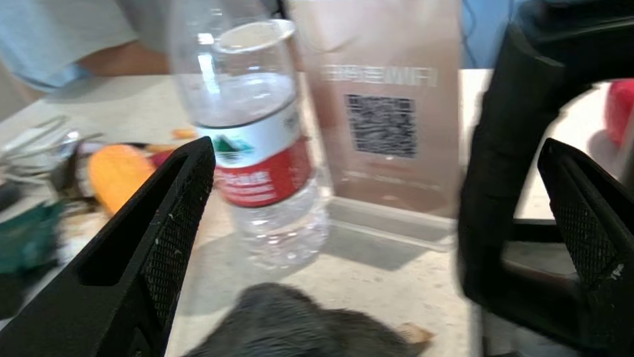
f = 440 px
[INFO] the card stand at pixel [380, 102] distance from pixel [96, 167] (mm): 246
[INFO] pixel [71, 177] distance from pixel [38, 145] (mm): 85
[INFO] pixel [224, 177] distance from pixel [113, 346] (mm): 188
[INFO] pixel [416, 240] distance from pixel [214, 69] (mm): 169
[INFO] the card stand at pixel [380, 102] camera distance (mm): 266
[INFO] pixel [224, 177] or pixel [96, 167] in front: pixel [224, 177]
